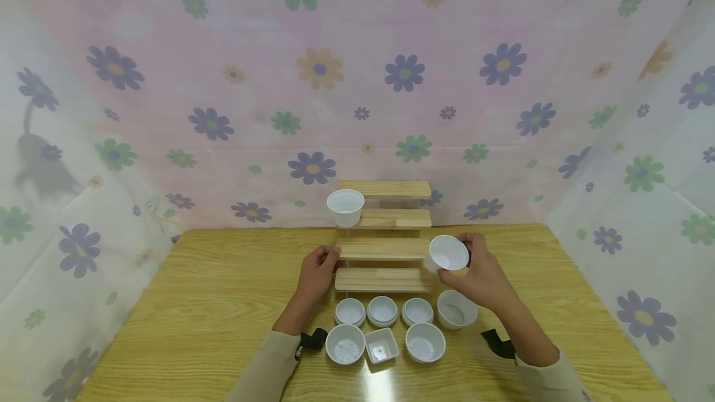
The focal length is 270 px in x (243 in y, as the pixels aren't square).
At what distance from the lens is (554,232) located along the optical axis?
703 millimetres

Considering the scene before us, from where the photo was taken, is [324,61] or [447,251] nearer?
[324,61]

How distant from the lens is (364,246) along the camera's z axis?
1.910ft

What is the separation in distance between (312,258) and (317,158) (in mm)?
226

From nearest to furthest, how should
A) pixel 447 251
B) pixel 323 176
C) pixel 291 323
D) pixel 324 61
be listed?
pixel 324 61 → pixel 291 323 → pixel 447 251 → pixel 323 176

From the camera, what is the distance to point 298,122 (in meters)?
0.480

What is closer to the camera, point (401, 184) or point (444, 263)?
point (444, 263)

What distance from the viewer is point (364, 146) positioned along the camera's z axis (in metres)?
0.526

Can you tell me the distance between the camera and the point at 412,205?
0.664 metres

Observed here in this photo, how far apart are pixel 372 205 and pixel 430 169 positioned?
0.572ft

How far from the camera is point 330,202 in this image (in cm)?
53.6

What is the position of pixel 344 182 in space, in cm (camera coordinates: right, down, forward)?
(-4.4, -4.6, 58.9)

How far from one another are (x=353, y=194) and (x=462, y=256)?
0.243 m

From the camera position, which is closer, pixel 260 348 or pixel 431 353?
pixel 260 348

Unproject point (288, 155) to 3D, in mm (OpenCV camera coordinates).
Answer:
(-151, -101, 533)

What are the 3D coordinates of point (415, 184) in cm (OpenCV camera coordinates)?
(11.3, -3.9, 58.6)

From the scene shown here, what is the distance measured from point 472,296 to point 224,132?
53.0 cm

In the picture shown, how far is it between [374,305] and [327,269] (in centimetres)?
12.7

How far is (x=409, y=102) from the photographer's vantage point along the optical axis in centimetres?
45.9

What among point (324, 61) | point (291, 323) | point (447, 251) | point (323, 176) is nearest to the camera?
point (324, 61)

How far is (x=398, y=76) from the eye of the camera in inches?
16.76

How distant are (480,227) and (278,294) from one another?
1.792ft

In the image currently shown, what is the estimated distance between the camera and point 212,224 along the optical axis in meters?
0.710
